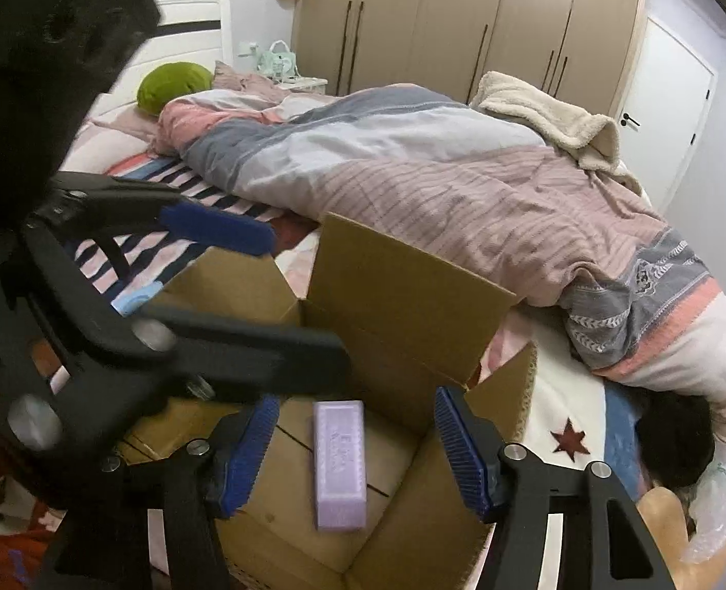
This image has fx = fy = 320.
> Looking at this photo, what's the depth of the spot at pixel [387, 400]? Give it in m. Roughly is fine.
0.25 m
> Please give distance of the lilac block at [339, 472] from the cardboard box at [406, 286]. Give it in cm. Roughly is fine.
15 cm
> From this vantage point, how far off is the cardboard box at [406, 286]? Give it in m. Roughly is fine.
0.19 m
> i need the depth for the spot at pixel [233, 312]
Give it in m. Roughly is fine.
0.19 m
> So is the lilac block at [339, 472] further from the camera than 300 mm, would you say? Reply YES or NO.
NO
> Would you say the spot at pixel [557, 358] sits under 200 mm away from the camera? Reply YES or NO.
NO
